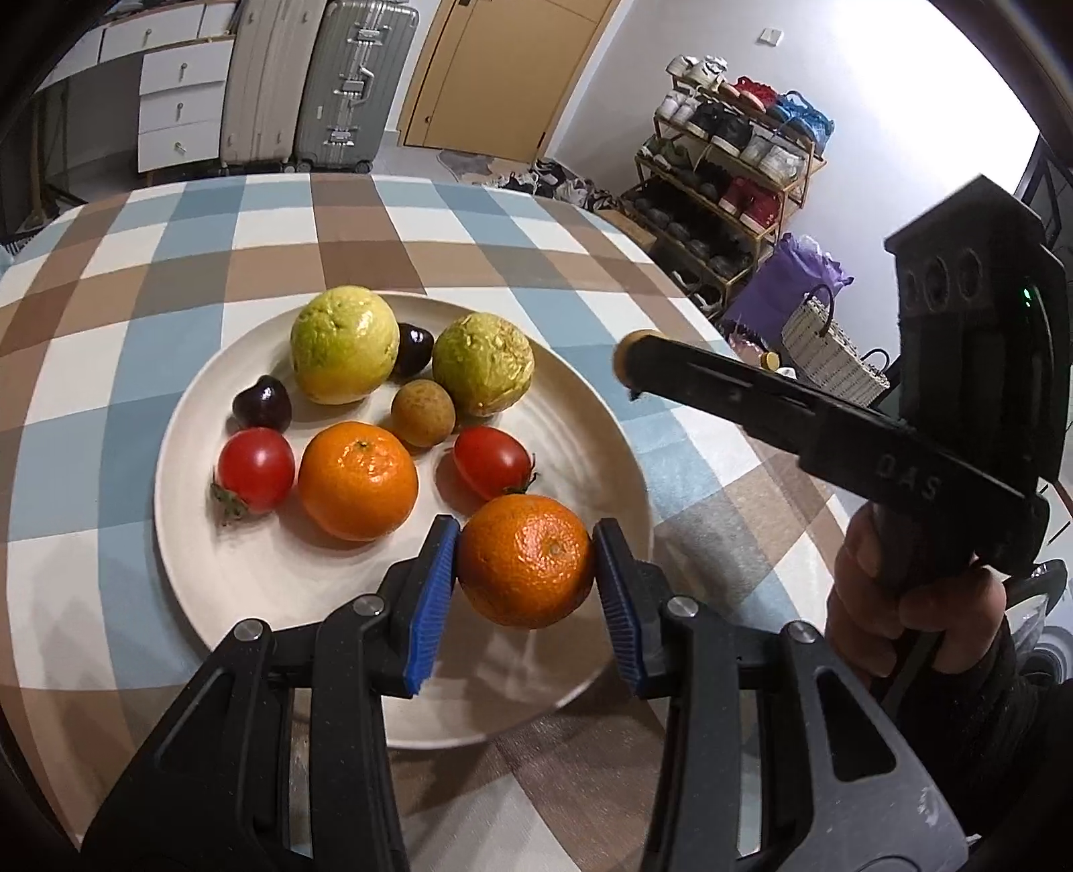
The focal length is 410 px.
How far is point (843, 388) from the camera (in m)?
0.836
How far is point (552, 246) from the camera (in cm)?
36.1
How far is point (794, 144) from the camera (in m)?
0.964
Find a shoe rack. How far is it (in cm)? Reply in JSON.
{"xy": [730, 175], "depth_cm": 123.6}
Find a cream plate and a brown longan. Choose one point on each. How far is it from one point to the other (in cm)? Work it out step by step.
Cream plate: pixel (576, 429), depth ≈ 20.1 cm
Brown longan: pixel (422, 411), depth ≈ 15.7 cm
Offset across the image ≈ 6.5 cm
Depth offset = 20.1 − 15.7 = 4.4 cm
Distance = √(offset across the image² + depth offset²) = √(6.5² + 4.4²) = 7.8 cm
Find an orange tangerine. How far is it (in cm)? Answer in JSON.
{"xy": [358, 480], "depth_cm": 11.8}
